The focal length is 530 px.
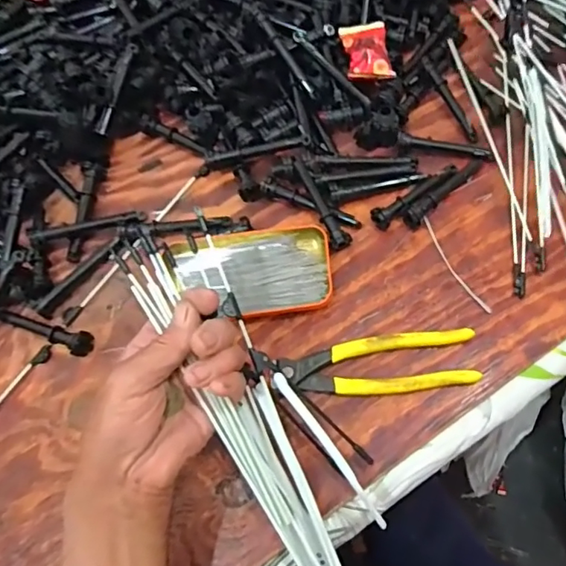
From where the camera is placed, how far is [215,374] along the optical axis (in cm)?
33.8

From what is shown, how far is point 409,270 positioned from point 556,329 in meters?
0.137

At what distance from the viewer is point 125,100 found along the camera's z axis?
0.575 metres

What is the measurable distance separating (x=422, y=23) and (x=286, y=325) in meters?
0.351

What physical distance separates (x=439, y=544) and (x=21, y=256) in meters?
0.497

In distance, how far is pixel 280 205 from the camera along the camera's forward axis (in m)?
0.521

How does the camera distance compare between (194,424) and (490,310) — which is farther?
(490,310)

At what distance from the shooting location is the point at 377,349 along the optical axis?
16.67 inches

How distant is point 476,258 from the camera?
450 millimetres

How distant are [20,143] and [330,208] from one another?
1.013ft

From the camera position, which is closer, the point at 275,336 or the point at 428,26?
the point at 275,336

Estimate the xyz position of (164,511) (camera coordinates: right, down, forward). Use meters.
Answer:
(-0.071, 0.147, 0.350)

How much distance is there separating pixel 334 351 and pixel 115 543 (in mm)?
197

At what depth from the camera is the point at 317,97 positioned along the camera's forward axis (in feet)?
1.720

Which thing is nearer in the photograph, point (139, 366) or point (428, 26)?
point (139, 366)

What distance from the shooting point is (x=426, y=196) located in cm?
47.7

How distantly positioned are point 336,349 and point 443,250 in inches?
5.26

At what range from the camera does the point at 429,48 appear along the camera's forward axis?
0.553 m

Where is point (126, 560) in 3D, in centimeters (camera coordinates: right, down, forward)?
(-9.1, 17.3, 34.1)

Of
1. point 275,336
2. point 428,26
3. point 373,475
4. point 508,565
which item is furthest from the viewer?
point 508,565

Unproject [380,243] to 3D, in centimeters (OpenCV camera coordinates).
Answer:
(9.3, -3.4, 48.0)

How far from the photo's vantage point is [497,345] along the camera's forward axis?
413 millimetres

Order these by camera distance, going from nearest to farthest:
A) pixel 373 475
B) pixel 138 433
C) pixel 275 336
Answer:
1. pixel 138 433
2. pixel 373 475
3. pixel 275 336
